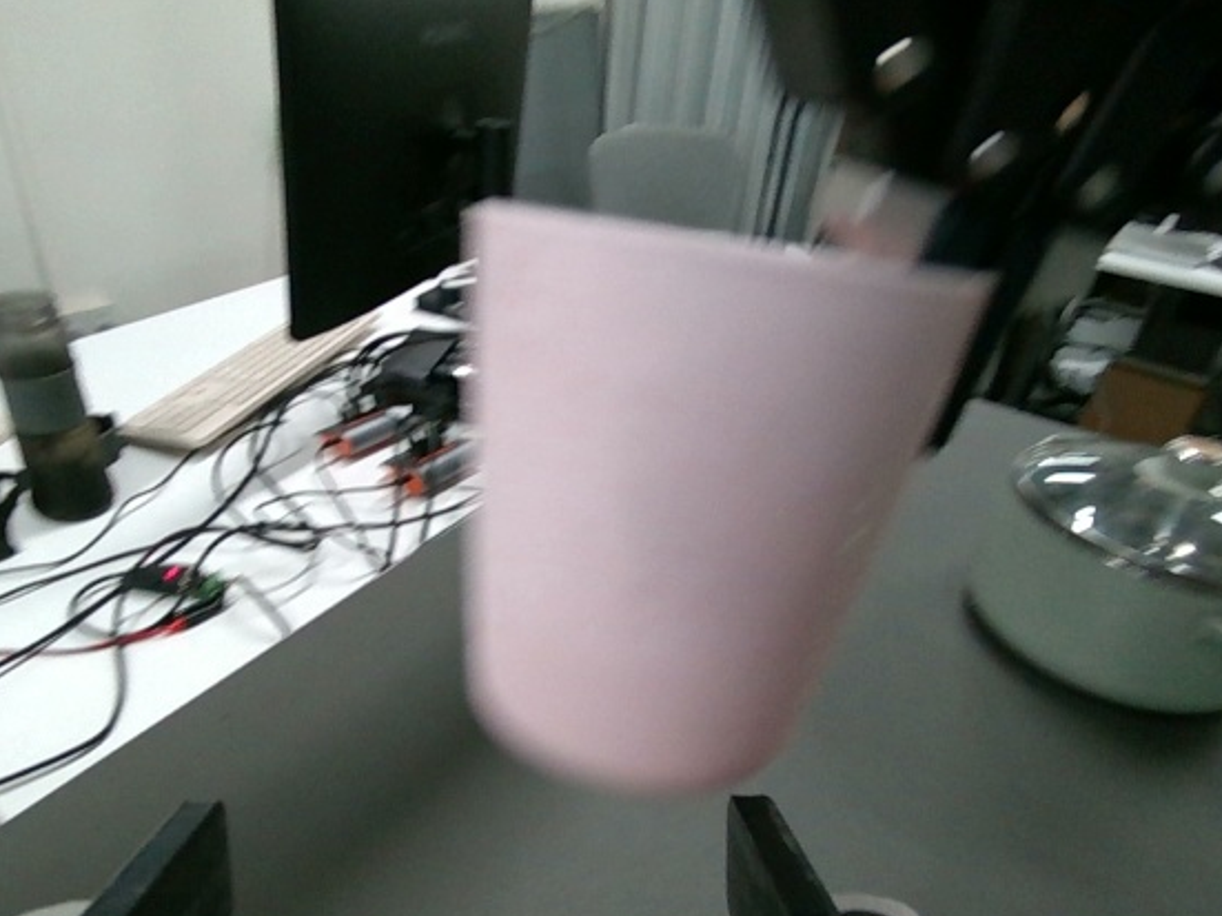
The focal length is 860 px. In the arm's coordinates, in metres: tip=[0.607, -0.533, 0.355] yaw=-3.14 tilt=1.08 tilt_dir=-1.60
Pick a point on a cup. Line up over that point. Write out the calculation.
Cup: at (697, 484)
Spot straight below the gripper: below the image
Offset right in the image ~ 0.035 m
Offset up in the image ~ 0.025 m
Image right, in the arm's axes = (cos(yaw), sin(yaw)) = (cos(-3.14), sin(-3.14)) = (-1.000, -0.002)
Image up, in the arm's axes = (-sin(yaw), cos(yaw)) = (0.002, -1.000)
Move = offset right * image right + offset up * image up = 0.035 * (-1.000, -0.002) + 0.025 * (0.002, -1.000) = (-0.035, -0.025) m
Target = tip + move = (0.607, -0.533) + (-0.035, -0.025) = (0.572, -0.558) m
Distance to move = sqrt((-0.035)**2 + (-0.025)**2) = 0.043 m
Already lined up (within 0.02 m)? 0.043 >= 0.02, so no
